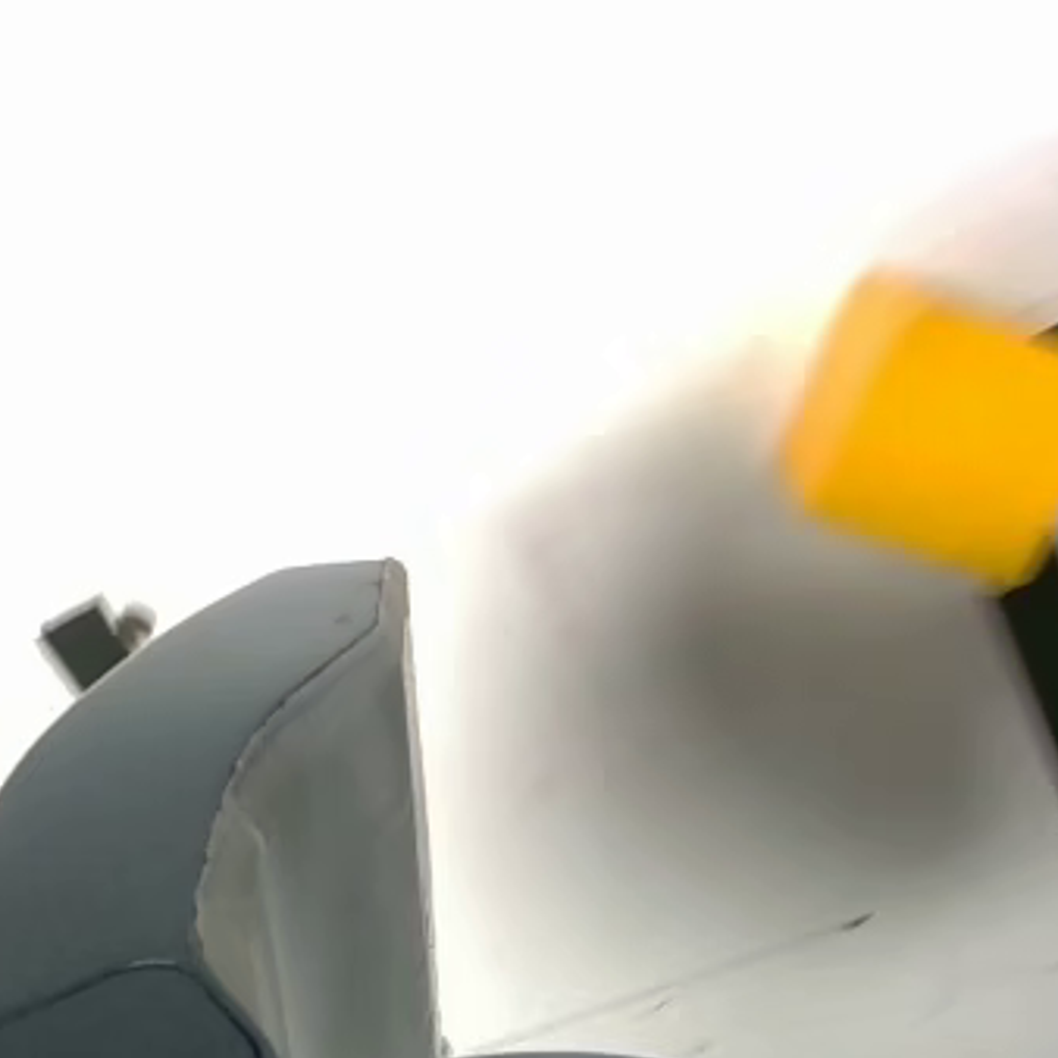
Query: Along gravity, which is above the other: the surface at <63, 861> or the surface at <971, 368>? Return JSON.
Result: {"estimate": "surface at <63, 861>"}
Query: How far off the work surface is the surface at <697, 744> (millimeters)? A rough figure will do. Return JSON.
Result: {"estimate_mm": 0}
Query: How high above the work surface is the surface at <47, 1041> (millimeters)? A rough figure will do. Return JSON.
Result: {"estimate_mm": 198}
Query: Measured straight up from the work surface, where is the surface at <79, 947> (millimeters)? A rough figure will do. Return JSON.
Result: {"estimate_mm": 192}
